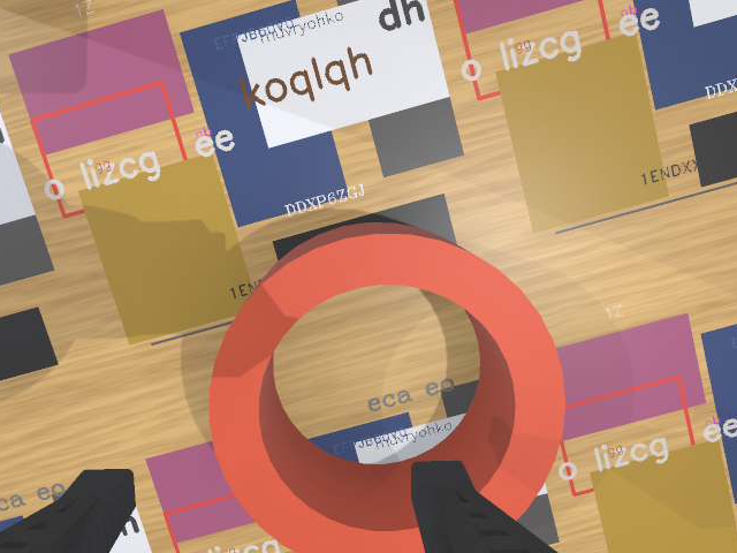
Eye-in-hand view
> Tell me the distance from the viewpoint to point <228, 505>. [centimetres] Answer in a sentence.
Point <228, 505> is at a depth of 25.0 centimetres.
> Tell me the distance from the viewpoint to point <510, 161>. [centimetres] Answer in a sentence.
Point <510, 161> is at a depth of 23.7 centimetres.
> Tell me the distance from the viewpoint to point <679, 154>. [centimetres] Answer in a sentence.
Point <679, 154> is at a depth of 24.0 centimetres.
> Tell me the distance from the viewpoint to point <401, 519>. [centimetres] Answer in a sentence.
Point <401, 519> is at a depth of 21.0 centimetres.
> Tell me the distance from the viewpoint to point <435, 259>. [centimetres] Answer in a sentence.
Point <435, 259> is at a depth of 19.2 centimetres.
